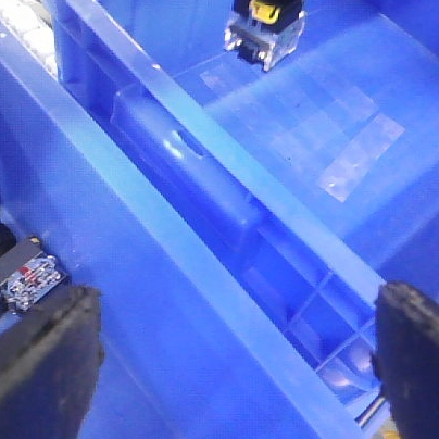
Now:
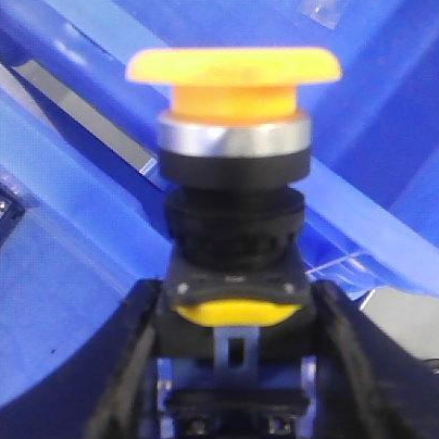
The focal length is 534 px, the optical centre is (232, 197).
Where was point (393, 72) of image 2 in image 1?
[389, 243]
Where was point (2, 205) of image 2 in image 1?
[58, 277]
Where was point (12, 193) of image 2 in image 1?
[68, 269]
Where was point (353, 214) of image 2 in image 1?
[369, 286]
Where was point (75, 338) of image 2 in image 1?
hidden
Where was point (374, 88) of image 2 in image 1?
[372, 252]
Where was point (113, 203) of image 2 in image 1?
[196, 242]
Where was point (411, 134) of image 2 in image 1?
hidden
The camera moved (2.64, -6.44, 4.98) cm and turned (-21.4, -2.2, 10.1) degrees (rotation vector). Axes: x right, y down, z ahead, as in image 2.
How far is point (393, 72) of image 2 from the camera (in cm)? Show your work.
Match in image 1: (389, 243)
Lens distortion: small
With the camera's turn undone = (389, 243) rotated by (21.4, 2.2, -10.1) degrees = (408, 7)
Disparity in y = 7 - 72 = -65 px
Pixels from centre = 7 - 197 = -190 px
Depth = (focal length * move down - pixels from centre * move ahead) / disparity = (534 * (-6.44) - (-190) * 4.98) / (-65) = (-3438.96 - (-946.2)) / (-65) = -2492.76 / (-65) = 38.4 cm
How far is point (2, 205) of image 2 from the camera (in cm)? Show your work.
Match in image 1: (58, 277)
Lens distortion: small
With the camera's turn undone = (58, 277) rotated by (21.4, 2.2, -10.1) degrees = (79, 104)
Disparity in y = 104 - 205 = -101 px
Pixels from centre = 104 - 197 = -93 px
Depth = (focal length * move down - pixels from centre * move ahead) / disparity = (534 * (-6.44) - (-93) * 4.98) / (-101) = (-3438.96 - (-463.14)) / (-101) = -2975.82 / (-101) = 29.5 cm
